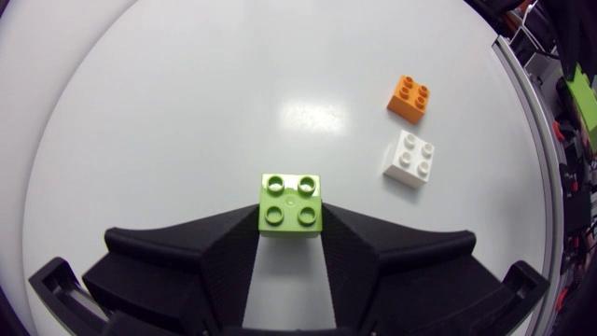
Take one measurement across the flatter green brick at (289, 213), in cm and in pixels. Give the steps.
Physical size ≈ 3.3 cm
Endpoints: (289, 236), (291, 174)
Size in the image = √((291 - 289)² + (236 - 174)²) = 62 px
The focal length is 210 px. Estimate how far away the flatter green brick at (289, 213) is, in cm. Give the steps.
Distance = focal length · physical size / size in the image = 210 · 3.3 / 62 = 11.2 cm
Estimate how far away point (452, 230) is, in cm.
12.6
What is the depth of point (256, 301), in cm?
11.6
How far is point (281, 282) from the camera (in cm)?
12.2
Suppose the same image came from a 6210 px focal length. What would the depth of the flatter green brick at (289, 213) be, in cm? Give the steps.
Distance = focal length · physical size / size in the image = 6210 · 3.3 / 62 = 330.5 cm
